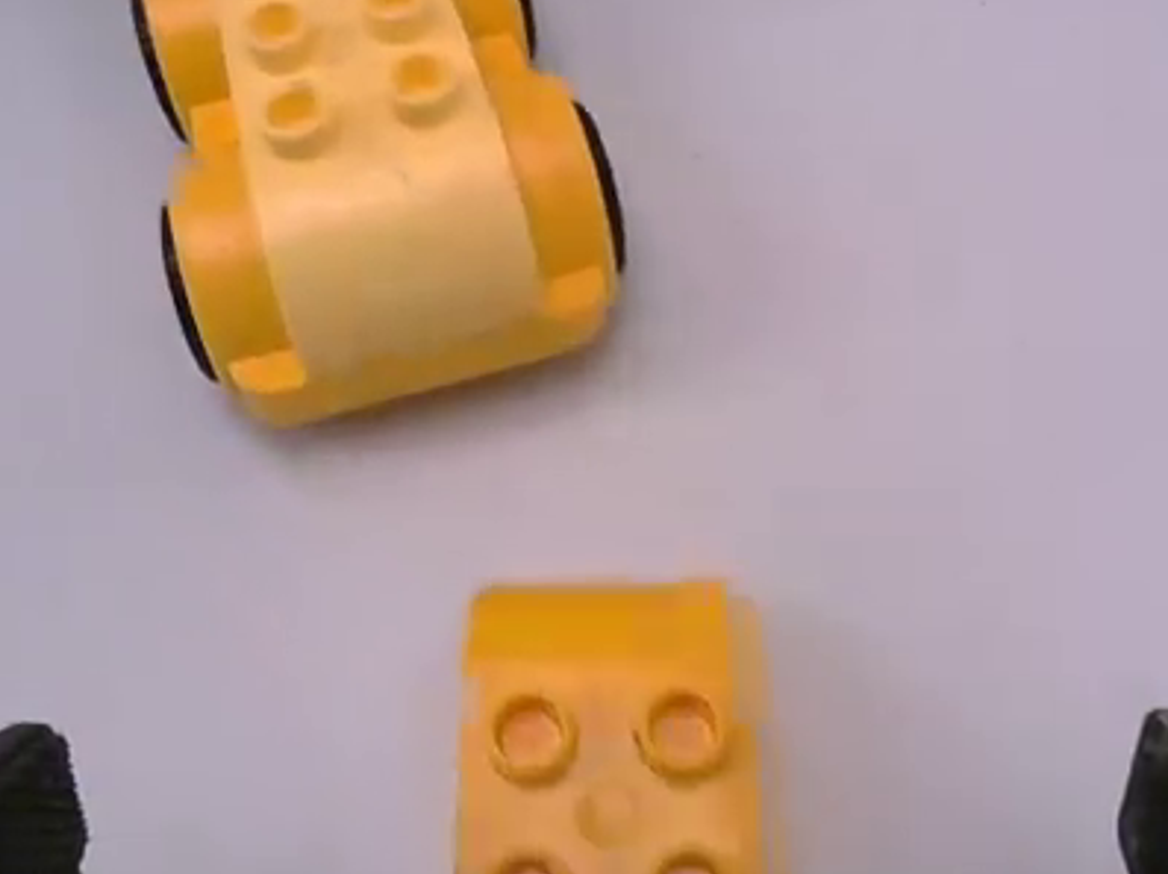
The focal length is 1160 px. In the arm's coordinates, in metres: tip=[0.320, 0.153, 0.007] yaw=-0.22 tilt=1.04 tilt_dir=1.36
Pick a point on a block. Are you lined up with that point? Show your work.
Block: pixel (613, 822)
Going straight down, the gripper lands at: (604, 840)
Gap right in the image ≈ 0.001 m
Gap up in the image ≈ 0.002 m
Image right, in the arm's axes = (cos(yaw), sin(yaw)) = (cos(-0.22), sin(-0.22)) = (0.976, -0.218)
Image up, in the arm's axes = (-sin(yaw), cos(yaw)) = (0.218, 0.976)
Move = gap right × image right + gap up × image up = 0.001 × (0.976, -0.218) + 0.002 × (0.218, 0.976) = (0.001, 0.002) m
New position = tip + move = (0.320, 0.153) + (0.001, 0.002) = (0.321, 0.155) m
Length of the move = √(0.001² + 0.002²) = 0.002 m
Lined up (within 0.02 m)? 0.002 < 0.02, so yes
